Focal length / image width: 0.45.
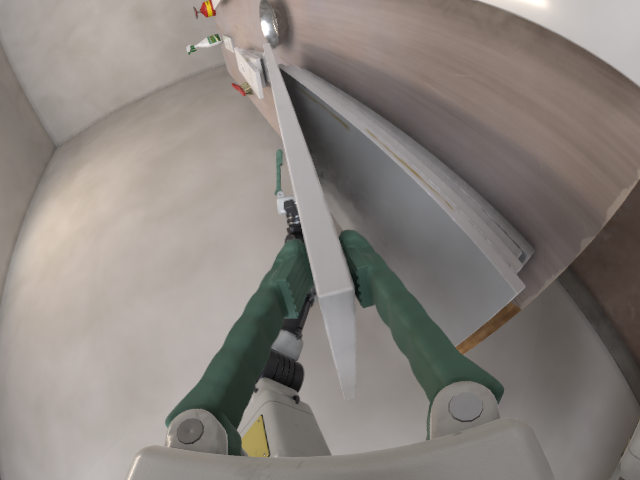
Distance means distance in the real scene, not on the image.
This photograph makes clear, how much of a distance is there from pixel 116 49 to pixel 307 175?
311.8 cm

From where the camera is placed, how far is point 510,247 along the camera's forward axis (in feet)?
0.921

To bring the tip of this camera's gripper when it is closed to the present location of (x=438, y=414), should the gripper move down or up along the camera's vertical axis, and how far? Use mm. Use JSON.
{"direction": "down", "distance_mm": 32}

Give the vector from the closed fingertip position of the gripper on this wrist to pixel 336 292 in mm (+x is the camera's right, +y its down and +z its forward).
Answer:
(4, 13, -46)

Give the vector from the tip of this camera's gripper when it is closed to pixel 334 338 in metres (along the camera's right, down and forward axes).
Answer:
(0.006, 0.050, -0.006)

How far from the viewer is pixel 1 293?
97.8 cm

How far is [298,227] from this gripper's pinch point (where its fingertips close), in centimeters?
55.1

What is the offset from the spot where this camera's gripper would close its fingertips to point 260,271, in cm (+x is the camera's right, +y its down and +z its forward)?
(-21.1, 9.9, 80.3)

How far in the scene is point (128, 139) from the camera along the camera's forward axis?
176.3cm

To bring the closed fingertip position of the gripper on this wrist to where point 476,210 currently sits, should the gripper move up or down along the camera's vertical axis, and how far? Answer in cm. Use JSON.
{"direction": "up", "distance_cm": 4.8}

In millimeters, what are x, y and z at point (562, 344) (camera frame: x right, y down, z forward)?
(837, 361, 688)

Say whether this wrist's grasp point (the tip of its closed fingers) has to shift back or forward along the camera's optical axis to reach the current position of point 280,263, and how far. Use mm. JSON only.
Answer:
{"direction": "back", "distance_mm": 19}

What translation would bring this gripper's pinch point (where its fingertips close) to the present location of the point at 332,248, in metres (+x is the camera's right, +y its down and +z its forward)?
(0.003, -0.007, -0.030)

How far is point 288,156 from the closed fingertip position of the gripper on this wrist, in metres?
0.086

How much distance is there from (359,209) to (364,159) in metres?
0.133

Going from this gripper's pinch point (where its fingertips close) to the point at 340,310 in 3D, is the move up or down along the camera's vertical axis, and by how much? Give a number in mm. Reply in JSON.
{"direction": "down", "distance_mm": 25}

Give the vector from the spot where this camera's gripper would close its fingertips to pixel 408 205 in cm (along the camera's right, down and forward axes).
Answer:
(12.1, -6.0, 20.9)

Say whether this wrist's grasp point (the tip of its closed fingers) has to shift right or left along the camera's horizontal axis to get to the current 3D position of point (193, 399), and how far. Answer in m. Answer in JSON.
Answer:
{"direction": "left", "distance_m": 0.045}

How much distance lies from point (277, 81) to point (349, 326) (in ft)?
1.084

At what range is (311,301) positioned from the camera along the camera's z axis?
66.8 centimetres
